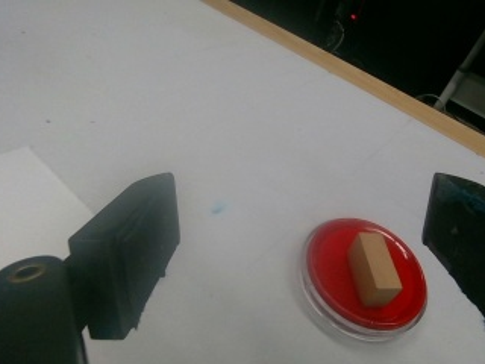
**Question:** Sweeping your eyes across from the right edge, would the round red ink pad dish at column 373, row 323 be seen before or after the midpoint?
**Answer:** Before

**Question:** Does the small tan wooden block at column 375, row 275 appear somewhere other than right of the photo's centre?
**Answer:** No

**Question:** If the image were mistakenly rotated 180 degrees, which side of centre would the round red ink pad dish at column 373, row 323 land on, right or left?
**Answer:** Left

